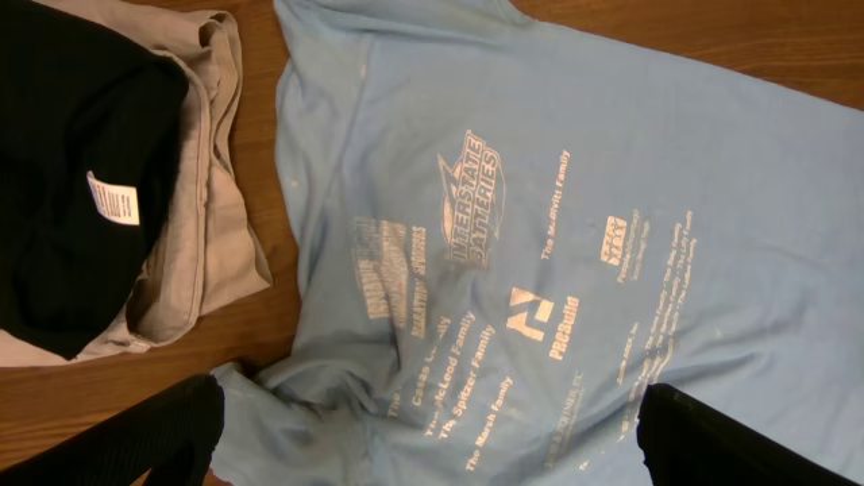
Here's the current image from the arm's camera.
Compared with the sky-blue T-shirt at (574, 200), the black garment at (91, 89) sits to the left in the photo.
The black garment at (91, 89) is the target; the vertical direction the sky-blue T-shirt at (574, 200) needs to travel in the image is up.
